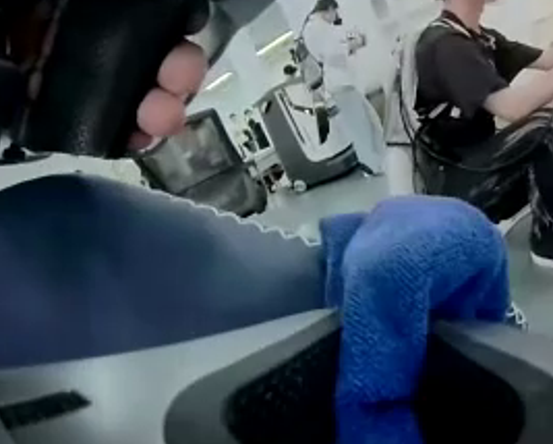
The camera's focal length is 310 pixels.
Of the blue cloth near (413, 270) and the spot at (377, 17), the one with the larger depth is the spot at (377, 17).
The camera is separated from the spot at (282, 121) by 2.926 m.
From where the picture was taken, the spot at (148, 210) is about 0.155 m away.
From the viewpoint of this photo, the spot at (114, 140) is 0.109 m away.
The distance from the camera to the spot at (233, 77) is 3.512 m.
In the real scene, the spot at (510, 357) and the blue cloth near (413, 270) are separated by 0.036 m, point to point.
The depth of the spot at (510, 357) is 0.061 m.
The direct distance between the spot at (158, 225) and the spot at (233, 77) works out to 3.772 m.
